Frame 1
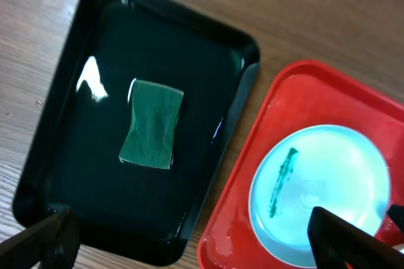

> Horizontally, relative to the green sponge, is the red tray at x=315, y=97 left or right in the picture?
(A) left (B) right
(B)
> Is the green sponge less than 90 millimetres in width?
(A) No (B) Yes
(B)
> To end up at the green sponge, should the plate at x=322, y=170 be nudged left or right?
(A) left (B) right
(A)
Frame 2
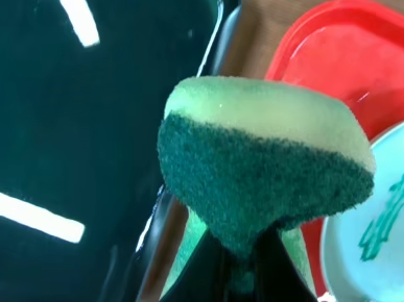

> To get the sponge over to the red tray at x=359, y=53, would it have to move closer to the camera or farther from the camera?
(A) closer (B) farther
(B)
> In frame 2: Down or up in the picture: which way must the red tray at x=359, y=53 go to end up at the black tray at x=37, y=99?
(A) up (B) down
(B)
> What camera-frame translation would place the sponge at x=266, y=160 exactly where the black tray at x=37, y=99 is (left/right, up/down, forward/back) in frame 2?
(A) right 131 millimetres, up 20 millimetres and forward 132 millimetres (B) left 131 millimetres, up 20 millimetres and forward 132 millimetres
(B)
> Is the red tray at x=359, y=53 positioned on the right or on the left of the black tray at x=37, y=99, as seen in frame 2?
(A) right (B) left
(A)
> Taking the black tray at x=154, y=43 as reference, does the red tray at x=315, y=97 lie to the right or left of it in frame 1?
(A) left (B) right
(B)
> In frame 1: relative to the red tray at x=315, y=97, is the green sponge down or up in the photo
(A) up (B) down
(B)
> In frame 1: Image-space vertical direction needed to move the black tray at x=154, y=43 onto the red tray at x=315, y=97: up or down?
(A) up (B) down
(B)
